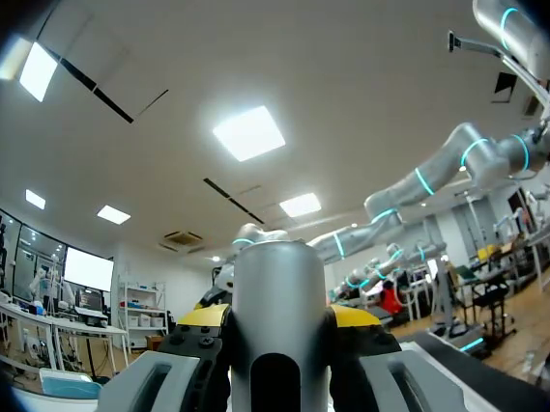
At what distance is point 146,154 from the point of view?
2032 millimetres

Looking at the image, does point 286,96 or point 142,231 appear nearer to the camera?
point 286,96

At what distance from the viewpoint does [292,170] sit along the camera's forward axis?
2716 mm

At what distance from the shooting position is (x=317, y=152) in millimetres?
2458

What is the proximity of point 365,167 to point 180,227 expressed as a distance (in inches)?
135.96

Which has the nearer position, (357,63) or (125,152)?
(357,63)

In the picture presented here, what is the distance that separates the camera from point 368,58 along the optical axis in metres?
1.347

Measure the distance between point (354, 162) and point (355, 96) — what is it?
107.5 cm

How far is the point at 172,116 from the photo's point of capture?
5.577 feet

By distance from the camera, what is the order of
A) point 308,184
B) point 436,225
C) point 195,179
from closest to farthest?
point 195,179, point 308,184, point 436,225

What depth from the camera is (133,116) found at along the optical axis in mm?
1543

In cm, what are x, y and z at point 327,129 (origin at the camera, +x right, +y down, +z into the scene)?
(57.7, -86.7, 214.2)

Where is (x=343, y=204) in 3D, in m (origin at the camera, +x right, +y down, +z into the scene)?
(1.261, -0.045, 3.628)

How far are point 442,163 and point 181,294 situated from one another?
5.901 metres

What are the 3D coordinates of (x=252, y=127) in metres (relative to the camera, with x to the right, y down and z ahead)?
(-0.227, -0.790, 1.951)

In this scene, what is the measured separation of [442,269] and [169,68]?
3.141 meters

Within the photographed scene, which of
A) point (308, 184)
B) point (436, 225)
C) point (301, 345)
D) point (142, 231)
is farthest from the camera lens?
point (436, 225)

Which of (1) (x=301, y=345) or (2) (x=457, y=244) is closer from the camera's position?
(1) (x=301, y=345)

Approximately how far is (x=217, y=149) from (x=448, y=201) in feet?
17.401

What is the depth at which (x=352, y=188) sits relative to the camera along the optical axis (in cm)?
320.7

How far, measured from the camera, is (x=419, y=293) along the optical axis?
3.541 meters

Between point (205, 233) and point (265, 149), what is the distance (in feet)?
8.459

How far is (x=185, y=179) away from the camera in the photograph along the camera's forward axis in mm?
2571
